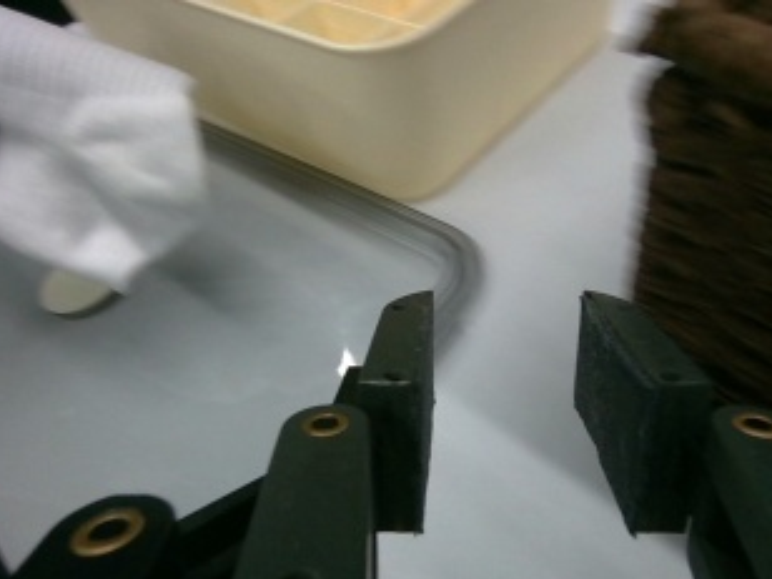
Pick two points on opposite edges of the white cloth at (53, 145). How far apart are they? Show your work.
Actual size: about 7.1 cm
Edges: (16, 250), (91, 40)
Size in the image = sqrt((91 - 16)^2 + (250 - 40)^2) = 223 px
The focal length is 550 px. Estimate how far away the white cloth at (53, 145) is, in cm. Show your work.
Distance = focal length * actual size / size in the image = 550 * 7.1 / 223 = 17.5 cm
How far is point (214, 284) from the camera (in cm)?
22.7
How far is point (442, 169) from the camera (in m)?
0.24
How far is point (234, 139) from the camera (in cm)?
28.9
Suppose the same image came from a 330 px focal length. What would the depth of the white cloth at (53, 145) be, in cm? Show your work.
Distance = focal length * actual size / size in the image = 330 * 7.1 / 223 = 10.5 cm
